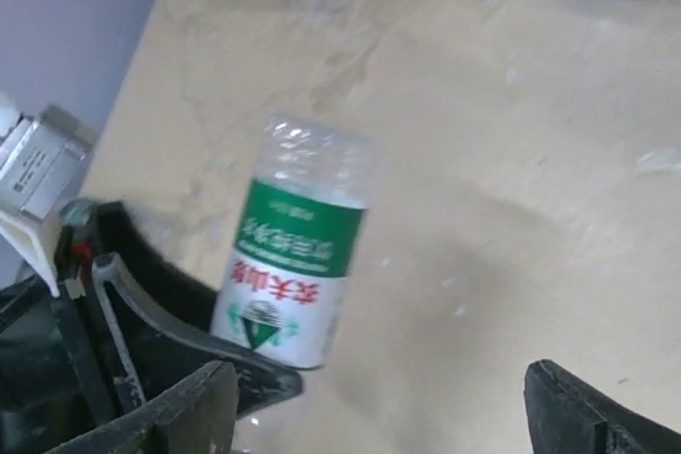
Should the hand be moved left or right to match up with the bottle seen at <317, 165>? left
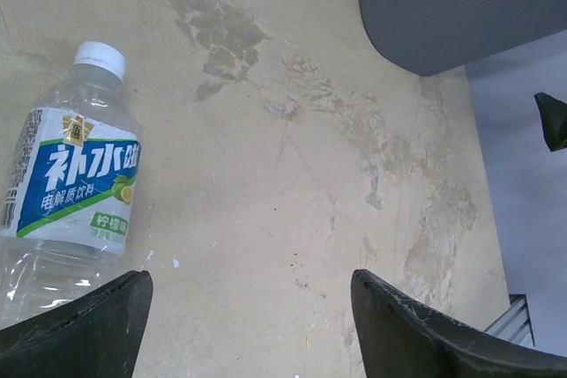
Should the hand be moved left or right to match up with the white cap seen at <96, 53>? left
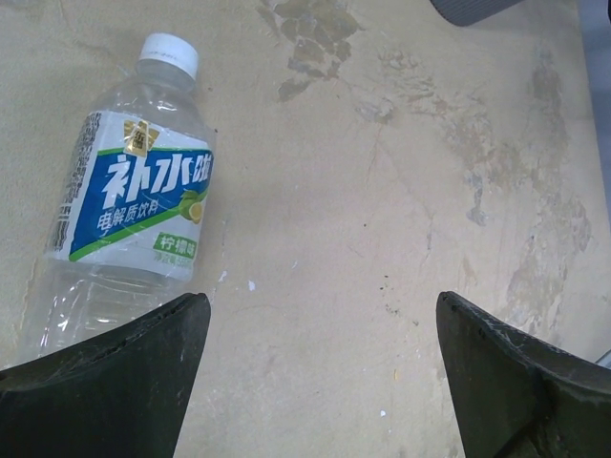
Should the hand be moved left or right to match up with the bottle seen at <115, 264>? left
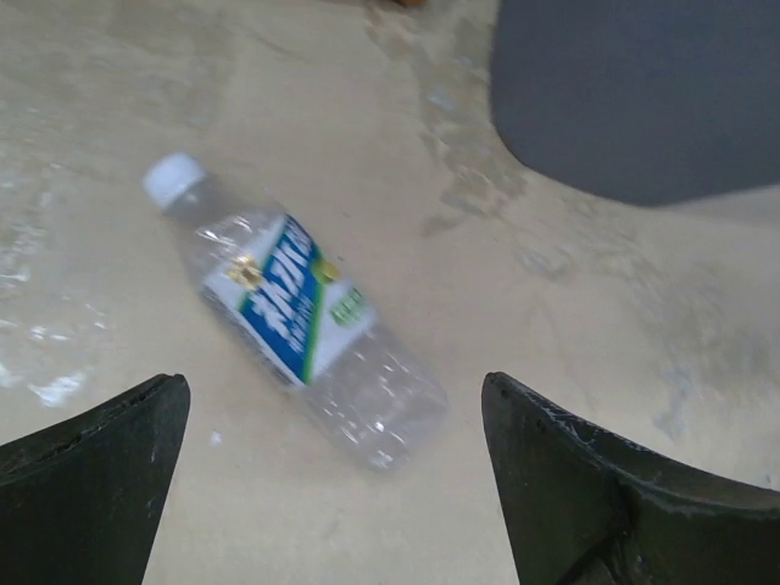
Should the hand be moved left or right to match up with the bottle seen at <267, 280>? left
